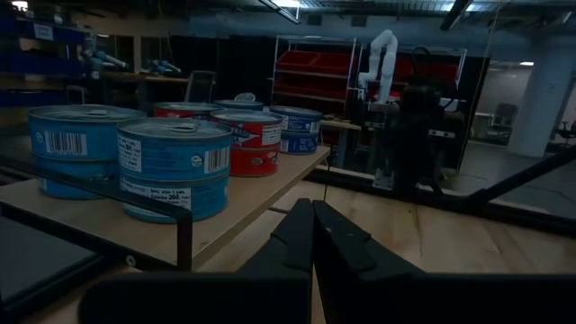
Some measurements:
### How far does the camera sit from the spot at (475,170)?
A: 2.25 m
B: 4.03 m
B

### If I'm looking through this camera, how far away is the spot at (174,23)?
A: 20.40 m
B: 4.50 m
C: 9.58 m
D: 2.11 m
B

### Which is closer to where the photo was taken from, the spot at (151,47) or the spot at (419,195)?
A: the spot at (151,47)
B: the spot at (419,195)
B

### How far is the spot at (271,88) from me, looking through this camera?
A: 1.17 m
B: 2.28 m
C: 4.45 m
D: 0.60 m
C

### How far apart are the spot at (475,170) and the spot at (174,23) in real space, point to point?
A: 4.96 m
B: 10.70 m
A

